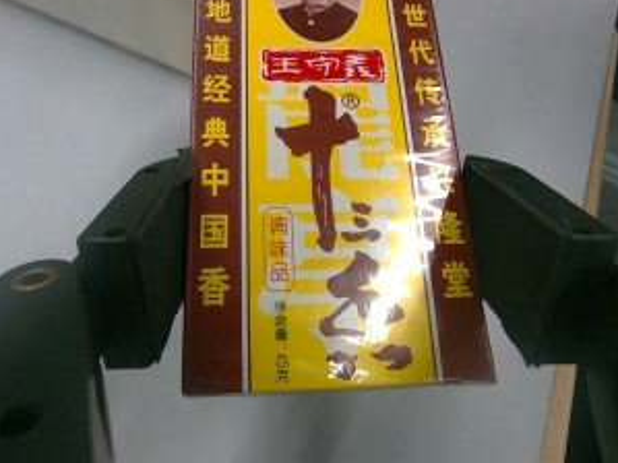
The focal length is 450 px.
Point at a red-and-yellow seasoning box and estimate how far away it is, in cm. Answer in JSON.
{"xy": [333, 304], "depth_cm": 8.0}
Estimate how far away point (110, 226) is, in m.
0.067
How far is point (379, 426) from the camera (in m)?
0.138
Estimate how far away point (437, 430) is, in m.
0.138
